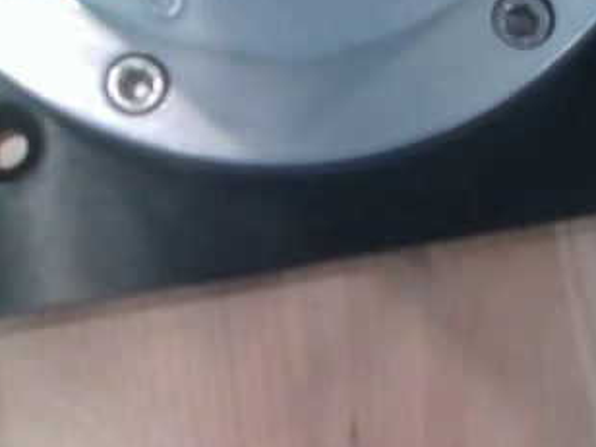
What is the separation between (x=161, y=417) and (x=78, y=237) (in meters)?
0.029

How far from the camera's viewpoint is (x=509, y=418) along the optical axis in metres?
0.170

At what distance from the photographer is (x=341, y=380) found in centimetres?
17.2

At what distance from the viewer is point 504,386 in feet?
0.559

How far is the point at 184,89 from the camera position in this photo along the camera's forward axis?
0.154 meters

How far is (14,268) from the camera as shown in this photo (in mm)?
173

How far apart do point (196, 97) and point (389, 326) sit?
0.146 ft

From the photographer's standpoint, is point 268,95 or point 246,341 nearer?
point 268,95

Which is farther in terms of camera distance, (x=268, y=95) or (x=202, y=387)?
(x=202, y=387)

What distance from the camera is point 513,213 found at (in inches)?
6.68

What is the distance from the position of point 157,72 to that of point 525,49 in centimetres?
4.8

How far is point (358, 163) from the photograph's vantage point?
6.26 inches

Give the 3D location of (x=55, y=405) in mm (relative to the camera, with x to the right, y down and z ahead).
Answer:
(-35, 26, 174)

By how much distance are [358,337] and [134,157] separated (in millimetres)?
41

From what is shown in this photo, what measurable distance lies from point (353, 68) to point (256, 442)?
6.1 cm

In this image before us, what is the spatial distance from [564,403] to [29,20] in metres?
0.092

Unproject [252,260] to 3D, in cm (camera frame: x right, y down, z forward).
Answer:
(-0.7, 0.5, 17.1)

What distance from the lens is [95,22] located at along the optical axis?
0.145 m

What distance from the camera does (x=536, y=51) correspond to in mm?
157

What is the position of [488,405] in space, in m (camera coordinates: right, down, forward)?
(0.028, 0.027, 0.170)
